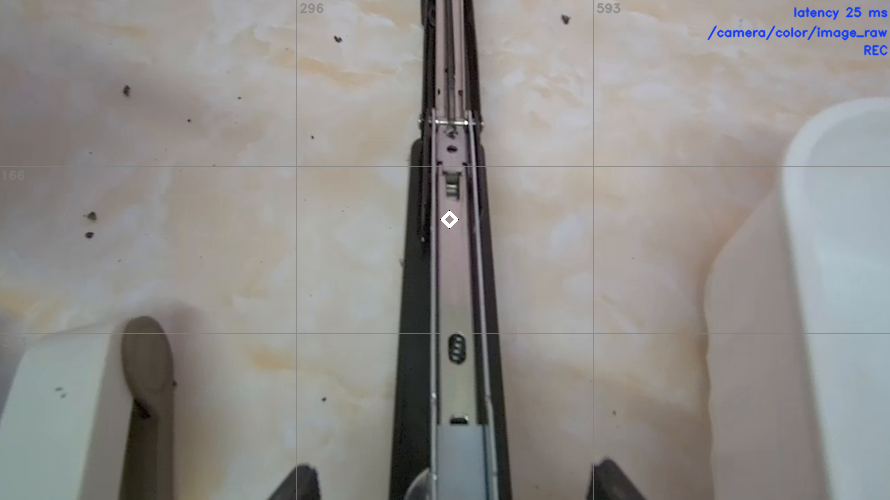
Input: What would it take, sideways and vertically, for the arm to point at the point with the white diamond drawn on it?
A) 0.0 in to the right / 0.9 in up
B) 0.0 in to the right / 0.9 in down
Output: A
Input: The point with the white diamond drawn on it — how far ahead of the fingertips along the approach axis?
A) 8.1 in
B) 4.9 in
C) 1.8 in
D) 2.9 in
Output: D
